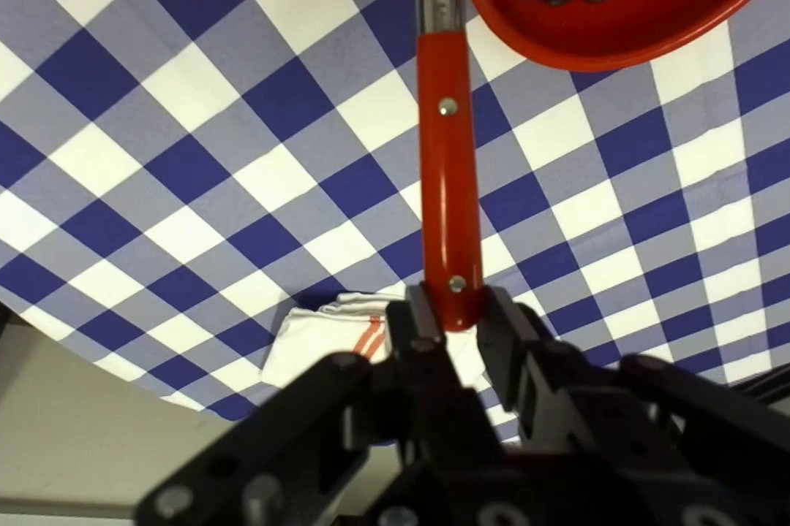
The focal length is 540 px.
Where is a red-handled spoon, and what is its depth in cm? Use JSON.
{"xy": [448, 168], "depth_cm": 15.9}
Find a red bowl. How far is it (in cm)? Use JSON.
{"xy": [597, 53], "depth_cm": 27.1}
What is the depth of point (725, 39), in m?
0.32
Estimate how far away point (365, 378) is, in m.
0.11
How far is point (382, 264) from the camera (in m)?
0.43
